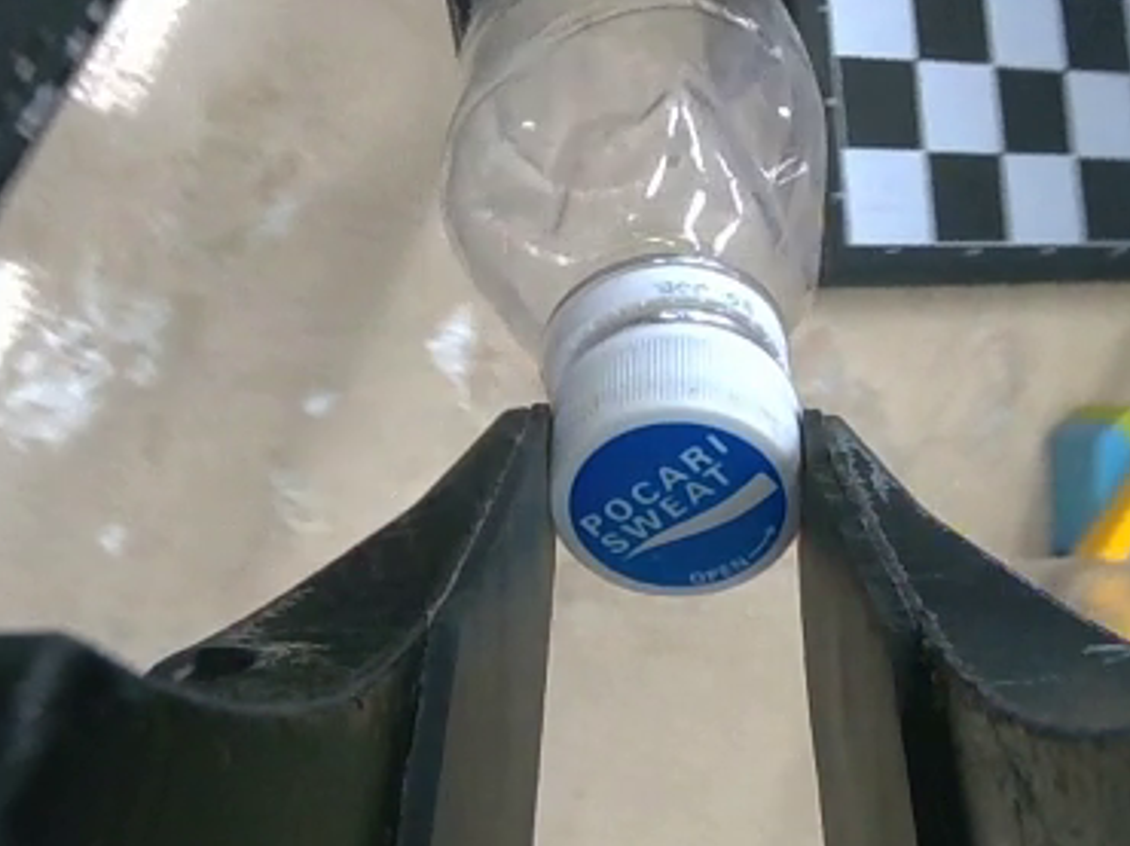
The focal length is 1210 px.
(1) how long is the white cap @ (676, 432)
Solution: approximately 40 mm
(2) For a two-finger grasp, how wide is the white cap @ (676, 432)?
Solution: approximately 28 mm
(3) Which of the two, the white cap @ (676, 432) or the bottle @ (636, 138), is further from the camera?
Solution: the bottle
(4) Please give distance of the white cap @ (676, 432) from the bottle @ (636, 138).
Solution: approximately 51 mm
